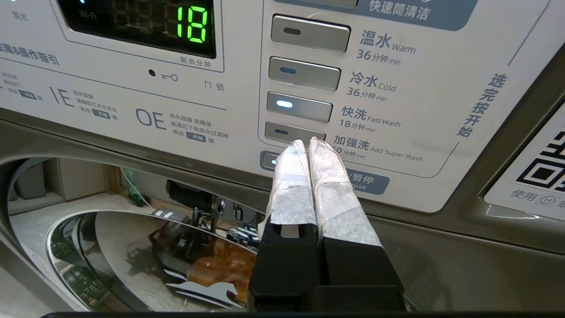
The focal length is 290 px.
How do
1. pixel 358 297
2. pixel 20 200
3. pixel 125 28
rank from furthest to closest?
pixel 20 200, pixel 125 28, pixel 358 297

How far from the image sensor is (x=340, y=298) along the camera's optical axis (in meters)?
0.062

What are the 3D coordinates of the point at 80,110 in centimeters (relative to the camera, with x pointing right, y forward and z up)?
(-11.1, 16.2, 2.7)

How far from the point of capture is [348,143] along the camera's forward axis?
134 mm

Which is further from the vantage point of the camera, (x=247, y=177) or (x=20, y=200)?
(x=20, y=200)

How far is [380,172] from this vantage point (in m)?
0.141

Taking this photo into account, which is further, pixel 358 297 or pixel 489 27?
pixel 489 27

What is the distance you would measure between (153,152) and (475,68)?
0.524 ft

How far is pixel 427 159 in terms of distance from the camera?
130mm

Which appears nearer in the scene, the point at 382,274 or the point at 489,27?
the point at 382,274

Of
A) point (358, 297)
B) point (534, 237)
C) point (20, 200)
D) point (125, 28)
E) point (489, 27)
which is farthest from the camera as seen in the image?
point (20, 200)

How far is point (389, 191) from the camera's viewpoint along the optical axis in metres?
0.148

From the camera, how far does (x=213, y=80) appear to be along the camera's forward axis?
0.127 metres

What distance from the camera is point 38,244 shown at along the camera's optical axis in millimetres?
352

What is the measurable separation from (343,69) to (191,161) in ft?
0.329

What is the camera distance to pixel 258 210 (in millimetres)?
189

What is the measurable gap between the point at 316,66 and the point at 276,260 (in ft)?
0.242

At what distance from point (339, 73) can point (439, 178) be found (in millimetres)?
70

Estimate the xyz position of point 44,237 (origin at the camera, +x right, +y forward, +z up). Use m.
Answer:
(-0.271, 0.336, -0.089)

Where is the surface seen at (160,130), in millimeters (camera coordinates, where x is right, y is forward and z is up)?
(-65, 156, 15)

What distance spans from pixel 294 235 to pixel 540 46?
0.097 meters

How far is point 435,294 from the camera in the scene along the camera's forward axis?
21.0 centimetres

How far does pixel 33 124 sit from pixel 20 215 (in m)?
0.200
